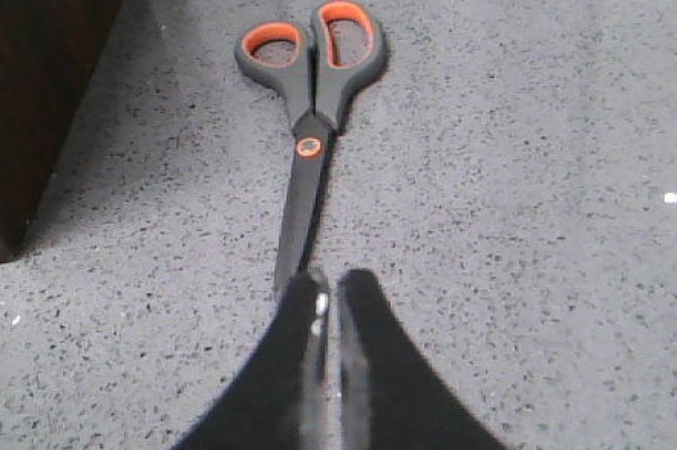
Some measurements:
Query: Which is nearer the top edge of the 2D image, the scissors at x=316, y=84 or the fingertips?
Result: The scissors at x=316, y=84 is closer to the top edge than the fingertips.
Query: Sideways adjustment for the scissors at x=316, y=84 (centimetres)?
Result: 0.4 cm to the left to line up with the scissors at x=316, y=84.
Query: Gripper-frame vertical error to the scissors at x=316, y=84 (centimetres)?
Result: The up/down offset of the scissors at x=316, y=84 from the tool axis, in the end effector's frame, is 4.1 cm down.
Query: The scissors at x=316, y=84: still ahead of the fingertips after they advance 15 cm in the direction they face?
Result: Yes.
